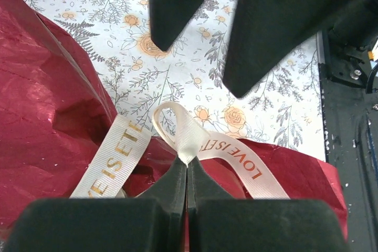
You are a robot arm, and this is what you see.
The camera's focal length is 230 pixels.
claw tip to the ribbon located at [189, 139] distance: 2.9 centimeters.
